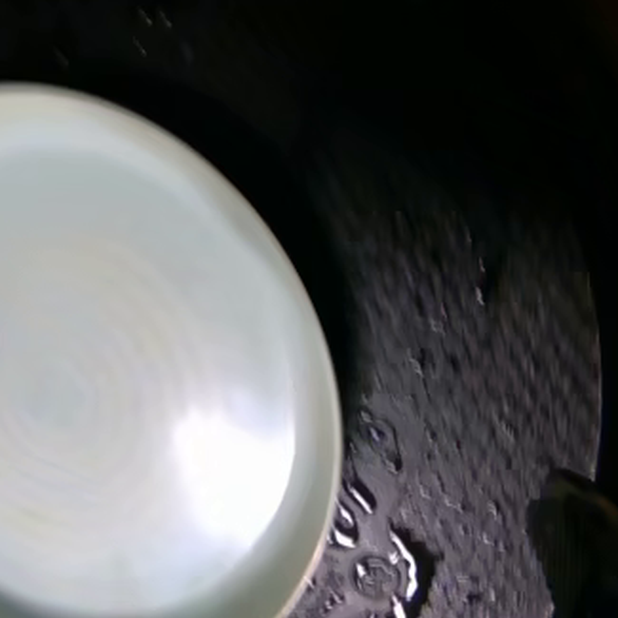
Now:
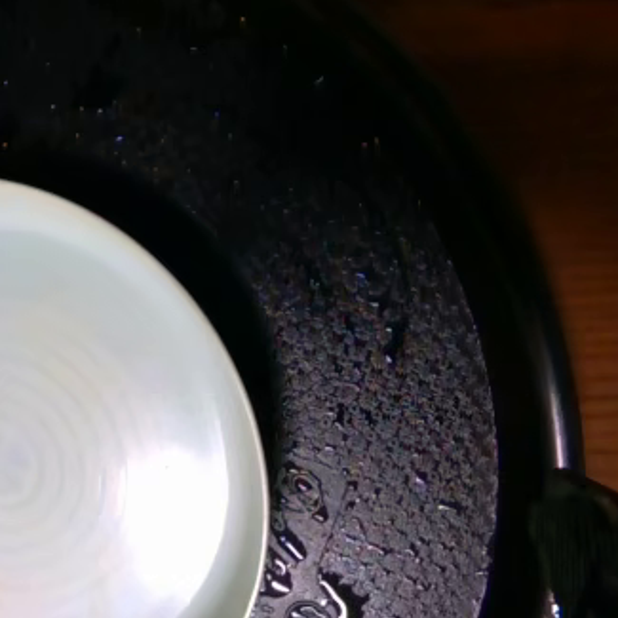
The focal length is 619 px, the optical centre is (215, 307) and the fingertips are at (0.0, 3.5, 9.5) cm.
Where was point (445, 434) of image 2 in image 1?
[542, 385]
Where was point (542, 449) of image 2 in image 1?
out of view
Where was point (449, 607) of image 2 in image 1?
[533, 571]
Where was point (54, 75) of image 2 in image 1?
out of view
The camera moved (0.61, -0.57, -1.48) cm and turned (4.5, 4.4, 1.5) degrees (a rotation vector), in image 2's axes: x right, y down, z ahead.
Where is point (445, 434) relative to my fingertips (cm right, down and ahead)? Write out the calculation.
Same point in image 1: (542, 385)
Lens distortion: small
Without the rotation = (542, 385) rotated by (-4.5, -4.4, -1.5) degrees = (489, 423)
Parallax in x = 489 − 445 = 44 px
Pixels from centre = 489 − 215 = 274 px
Depth = (focal length × move right − pixels from centre × move ahead) / parallax = (619 × 0.61 − 274 × (-1.48)) / 44 = (377.59 − (-405.52)) / 44 = 783.11 / 44 = 17.8 cm
Right of the camera = (x − centre x) × depth / focal length = (445 − 215) × 17.8 / 619 = 6.6 cm
Down from the camera = (y − centre y) × depth / focal length = (434 − 307) × 17.8 / 619 = 3.7 cm
Offset = (right, down, depth) − fingertips = (6.6, 3.7, 17.8) − (0.0, 3.5, 9.5) = (6.6, 0.2, 8.3) cm
Would closing now pinch that exact spot? no
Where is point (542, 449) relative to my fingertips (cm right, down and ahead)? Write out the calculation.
Same point in image 1: out of view, so can't triangulate
Estimated depth ≈ 16.4 cm
Right of the camera = (x − centre x) × depth / focal length = (542 − 215) × 16.4 / 619 = 8.7 cm
Down from the camera = (y − centre y) × depth / focal length = (449 − 307) × 16.4 / 619 = 3.8 cm
Offset = (right, down, depth) − fingertips = (8.7, 3.8, 16.4) − (0.0, 3.5, 9.5) = (8.7, 0.3, 6.9) cm
Would closing now pinch that exact spot? no
